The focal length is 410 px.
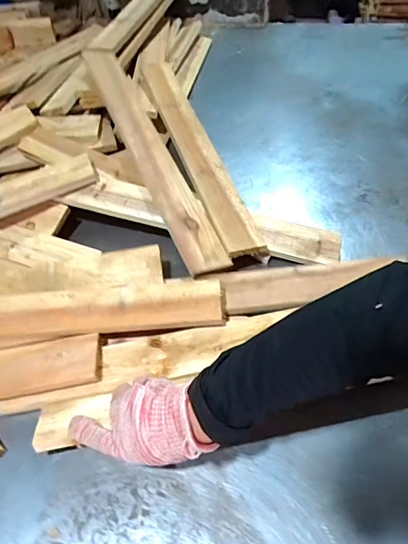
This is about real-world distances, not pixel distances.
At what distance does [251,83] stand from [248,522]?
0.880 metres

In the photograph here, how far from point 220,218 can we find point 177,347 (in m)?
0.207

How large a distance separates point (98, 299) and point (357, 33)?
1045mm

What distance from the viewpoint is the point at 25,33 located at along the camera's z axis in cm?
114.7

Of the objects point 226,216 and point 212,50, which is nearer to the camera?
point 226,216

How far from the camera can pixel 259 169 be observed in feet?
2.559

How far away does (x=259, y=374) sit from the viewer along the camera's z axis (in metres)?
0.323

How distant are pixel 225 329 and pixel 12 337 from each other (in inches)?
10.54

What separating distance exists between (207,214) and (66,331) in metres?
0.265

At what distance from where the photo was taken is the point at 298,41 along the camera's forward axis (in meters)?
1.078

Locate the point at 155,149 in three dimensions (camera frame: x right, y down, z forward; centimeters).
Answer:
(-8.1, -20.5, 69.2)

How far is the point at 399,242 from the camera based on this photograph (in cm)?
64.4

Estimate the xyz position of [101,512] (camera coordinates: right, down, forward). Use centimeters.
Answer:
(-10.9, 25.7, 44.3)

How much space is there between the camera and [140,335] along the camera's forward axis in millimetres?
543

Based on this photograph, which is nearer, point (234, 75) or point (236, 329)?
point (236, 329)

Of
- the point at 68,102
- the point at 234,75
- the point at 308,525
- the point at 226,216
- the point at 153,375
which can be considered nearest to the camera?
the point at 308,525

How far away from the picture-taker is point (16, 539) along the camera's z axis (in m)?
0.433

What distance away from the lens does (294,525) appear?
42.6 cm

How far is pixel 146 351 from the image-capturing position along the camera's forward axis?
1.722ft

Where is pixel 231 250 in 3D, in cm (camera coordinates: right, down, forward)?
(3.9, -3.1, 59.0)

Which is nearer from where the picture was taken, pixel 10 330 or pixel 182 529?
pixel 182 529

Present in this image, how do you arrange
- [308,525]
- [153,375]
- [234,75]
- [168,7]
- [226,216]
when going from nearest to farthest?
[308,525], [153,375], [226,216], [234,75], [168,7]

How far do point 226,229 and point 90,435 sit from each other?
329 millimetres
